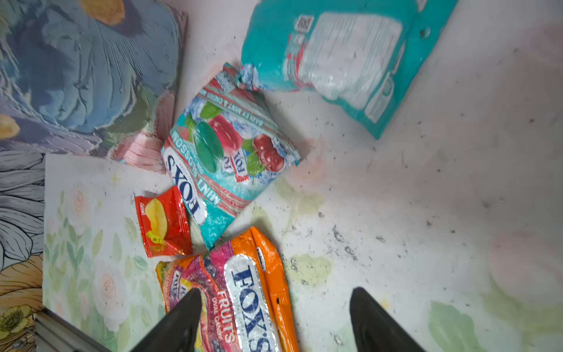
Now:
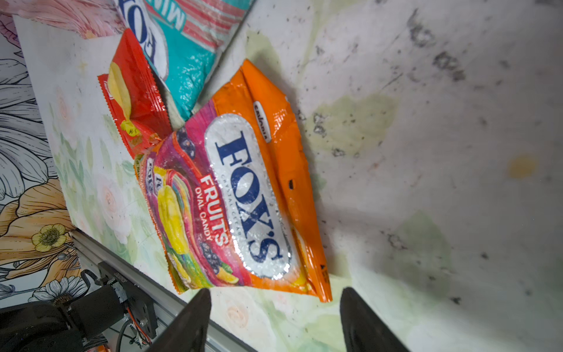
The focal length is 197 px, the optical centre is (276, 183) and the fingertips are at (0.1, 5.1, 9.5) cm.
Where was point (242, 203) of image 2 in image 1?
[246, 312]
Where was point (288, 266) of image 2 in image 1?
out of view
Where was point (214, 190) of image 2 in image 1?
[227, 301]
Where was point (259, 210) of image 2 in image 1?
[257, 318]
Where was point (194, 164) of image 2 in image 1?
[214, 281]
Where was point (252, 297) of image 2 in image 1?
out of view
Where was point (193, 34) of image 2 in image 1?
[223, 207]
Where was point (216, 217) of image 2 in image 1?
[226, 321]
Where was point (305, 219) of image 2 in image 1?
[286, 324]
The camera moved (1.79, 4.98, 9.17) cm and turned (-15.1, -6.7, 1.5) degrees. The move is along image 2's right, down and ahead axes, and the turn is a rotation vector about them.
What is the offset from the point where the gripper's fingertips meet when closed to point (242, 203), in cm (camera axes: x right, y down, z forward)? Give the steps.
Same point in image 1: (246, 312)
Lens distortion: small, but non-square pixels can throw off triangulation
Estimated depth ≈ 11.7 cm
Right of the camera = (x - centre x) * depth / focal length = (242 - 276) * 11.7 / 197 = -2.0 cm
Down from the camera = (y - centre y) * depth / focal length = (203 - 183) * 11.7 / 197 = 1.2 cm
From the fingertips = (right, down, depth) - fingertips = (-2.0, 1.2, 11.7) - (0.1, 5.1, 9.5) = (-2.1, -3.9, 2.2) cm
Between the fingers? no
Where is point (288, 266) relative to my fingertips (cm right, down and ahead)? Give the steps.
Same point in image 1: out of view, so can't triangulate
Estimated depth ≈ 11.4 cm
Right of the camera ≈ 0.7 cm
Down from the camera ≈ 4.4 cm
From the fingertips = (right, down, depth) - fingertips = (0.7, 4.4, 11.4) - (0.1, 5.1, 9.5) = (0.6, -0.7, 1.9) cm
Between the fingers? no
